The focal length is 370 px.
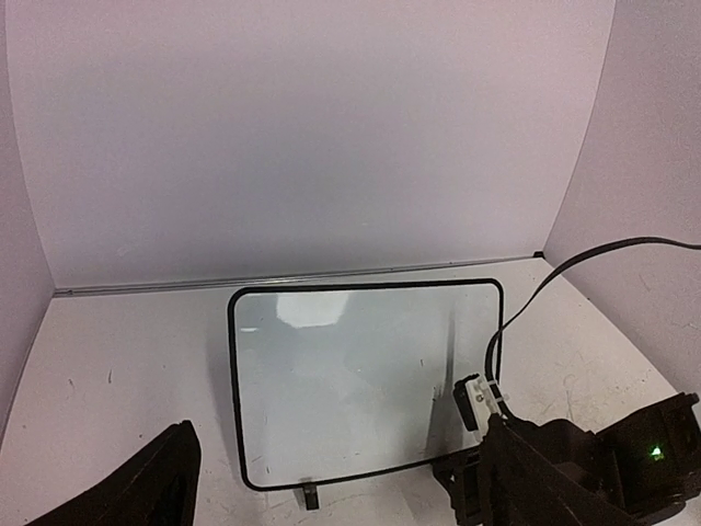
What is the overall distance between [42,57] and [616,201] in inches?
44.90

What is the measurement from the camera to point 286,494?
349 mm

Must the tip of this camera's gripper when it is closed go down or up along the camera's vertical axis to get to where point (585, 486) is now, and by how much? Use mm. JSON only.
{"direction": "down", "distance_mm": 95}

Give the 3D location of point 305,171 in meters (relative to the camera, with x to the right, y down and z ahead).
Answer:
(-0.061, -0.144, 0.621)

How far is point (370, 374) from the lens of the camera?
36.7 centimetres

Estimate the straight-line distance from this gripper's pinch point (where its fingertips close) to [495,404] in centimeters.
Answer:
27.1

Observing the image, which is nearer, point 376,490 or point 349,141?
point 376,490

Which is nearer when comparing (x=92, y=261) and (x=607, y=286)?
(x=92, y=261)

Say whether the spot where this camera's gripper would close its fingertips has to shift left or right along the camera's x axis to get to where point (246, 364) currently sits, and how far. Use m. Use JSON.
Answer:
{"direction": "left", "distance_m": 0.091}

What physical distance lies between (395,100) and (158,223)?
45.9 centimetres

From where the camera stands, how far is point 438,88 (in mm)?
599

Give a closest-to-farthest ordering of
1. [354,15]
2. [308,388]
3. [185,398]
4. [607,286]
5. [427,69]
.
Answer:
[308,388] → [185,398] → [354,15] → [427,69] → [607,286]

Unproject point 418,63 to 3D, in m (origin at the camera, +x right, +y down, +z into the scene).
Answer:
(0.132, -0.327, 0.565)

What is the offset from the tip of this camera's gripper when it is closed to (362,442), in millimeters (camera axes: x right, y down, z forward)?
(23, 151, 280)

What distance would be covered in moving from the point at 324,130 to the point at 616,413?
683 mm

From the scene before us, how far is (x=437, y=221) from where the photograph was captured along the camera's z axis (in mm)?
761

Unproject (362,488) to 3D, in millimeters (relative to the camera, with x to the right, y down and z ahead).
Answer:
(24, 262, 366)

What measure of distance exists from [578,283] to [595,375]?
12.66 inches

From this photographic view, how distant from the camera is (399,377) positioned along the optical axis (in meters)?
0.37

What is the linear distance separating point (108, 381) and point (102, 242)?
267mm

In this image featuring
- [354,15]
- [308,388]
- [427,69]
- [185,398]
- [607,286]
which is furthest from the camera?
[607,286]

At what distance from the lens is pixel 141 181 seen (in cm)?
54.4

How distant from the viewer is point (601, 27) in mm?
597

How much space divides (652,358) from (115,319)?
1032 mm

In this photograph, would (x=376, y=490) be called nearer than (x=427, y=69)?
Yes

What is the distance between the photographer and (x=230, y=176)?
0.59 meters

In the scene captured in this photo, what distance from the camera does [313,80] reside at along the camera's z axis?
1.770ft
